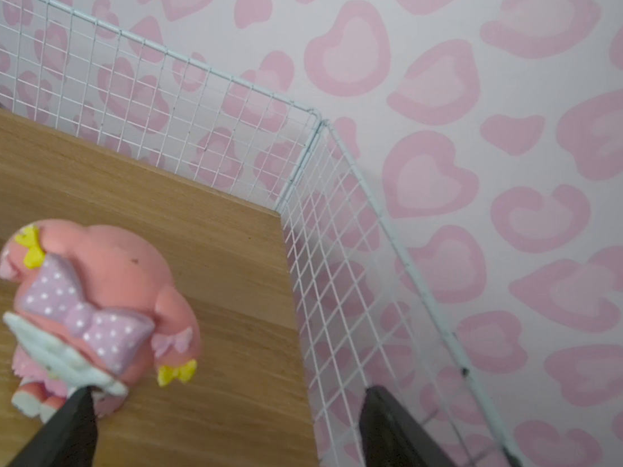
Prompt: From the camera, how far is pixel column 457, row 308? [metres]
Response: Looks like 0.393 m.

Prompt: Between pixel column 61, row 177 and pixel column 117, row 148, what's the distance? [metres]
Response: Best guess: 0.271 m.

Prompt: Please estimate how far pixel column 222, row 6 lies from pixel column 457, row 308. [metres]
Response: My estimate is 0.341 m.

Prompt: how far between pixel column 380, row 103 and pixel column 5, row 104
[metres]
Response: Estimated: 0.483 m.

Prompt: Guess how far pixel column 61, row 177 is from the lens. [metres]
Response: The camera is 0.174 m from pixel column 61, row 177.

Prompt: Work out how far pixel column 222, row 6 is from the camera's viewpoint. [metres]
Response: Depth: 0.330 m.

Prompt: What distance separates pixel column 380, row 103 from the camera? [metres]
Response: About 0.337 m.

